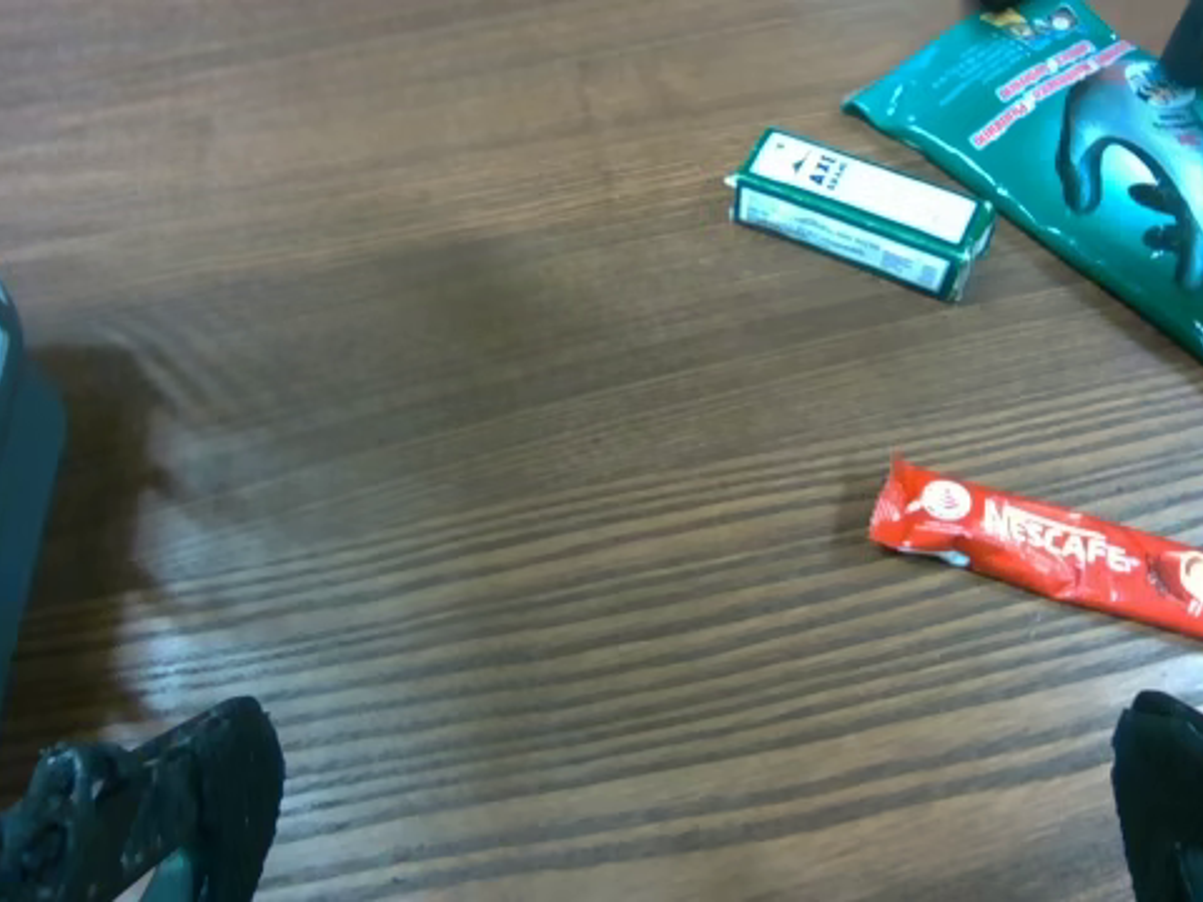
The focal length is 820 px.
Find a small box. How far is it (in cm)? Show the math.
Pixel: (835, 201)
Opposite edges: (743, 166), (979, 257)
Size in the image = sqrt((979 - 743)**2 + (257 - 166)**2) = 253 px
Actual size ~ 9.4 cm
Distance = focal length * actual size / size in the image = 820 * 9.4 / 253 = 30.5 cm
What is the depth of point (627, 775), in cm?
22.5
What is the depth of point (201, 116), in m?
0.351
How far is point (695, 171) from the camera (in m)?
0.341
